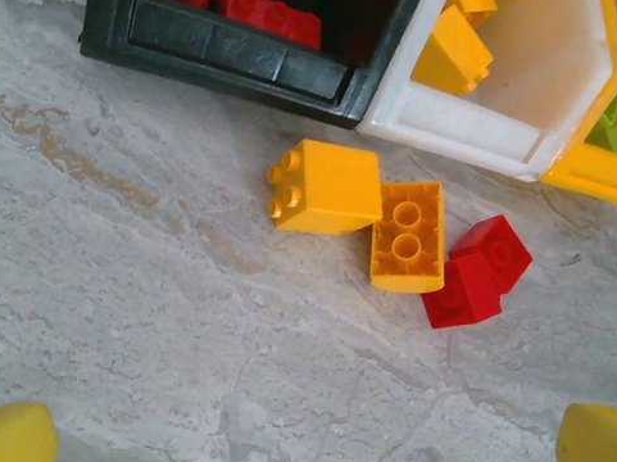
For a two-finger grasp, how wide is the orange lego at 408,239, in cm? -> 3.3
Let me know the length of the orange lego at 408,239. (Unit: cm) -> 5.3
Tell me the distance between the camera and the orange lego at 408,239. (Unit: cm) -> 23.6
